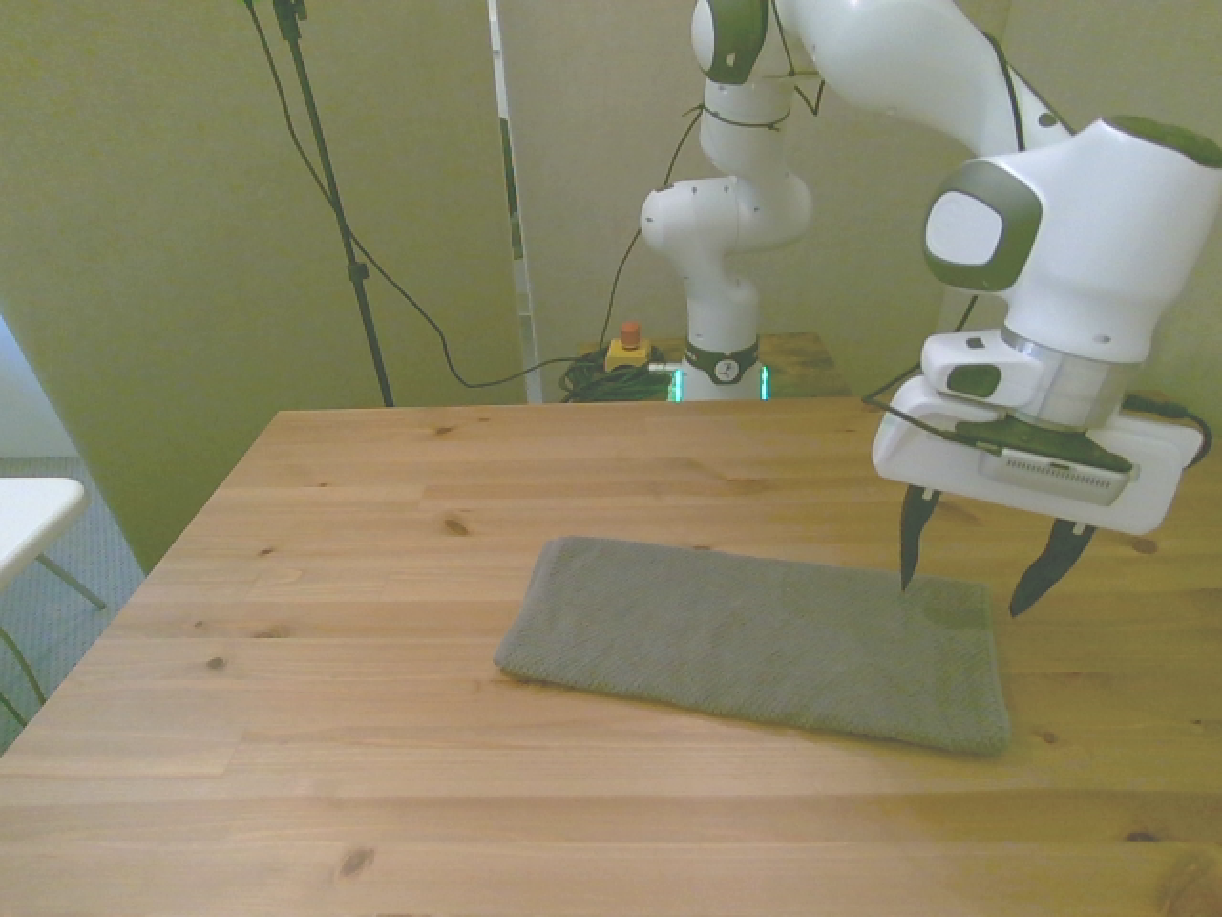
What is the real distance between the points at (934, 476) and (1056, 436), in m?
0.083
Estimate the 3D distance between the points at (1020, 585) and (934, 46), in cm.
43.6
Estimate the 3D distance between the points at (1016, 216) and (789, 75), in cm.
39.7
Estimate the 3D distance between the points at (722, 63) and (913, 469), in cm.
47.2
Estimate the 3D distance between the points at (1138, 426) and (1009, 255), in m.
0.150
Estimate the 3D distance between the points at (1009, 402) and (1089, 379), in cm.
4.6
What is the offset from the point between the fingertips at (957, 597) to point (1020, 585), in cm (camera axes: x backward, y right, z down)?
1.5, 4.3, -1.2
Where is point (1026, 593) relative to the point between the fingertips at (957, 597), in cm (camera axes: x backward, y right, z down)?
2.9, 3.9, -0.8
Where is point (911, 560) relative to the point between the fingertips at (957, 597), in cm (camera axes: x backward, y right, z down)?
1.4, -4.3, -3.1
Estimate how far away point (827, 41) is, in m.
0.645
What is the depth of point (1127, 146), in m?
0.432
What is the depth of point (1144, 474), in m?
0.514
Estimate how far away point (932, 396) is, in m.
0.520
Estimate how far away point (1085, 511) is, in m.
0.532
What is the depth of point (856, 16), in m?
0.617
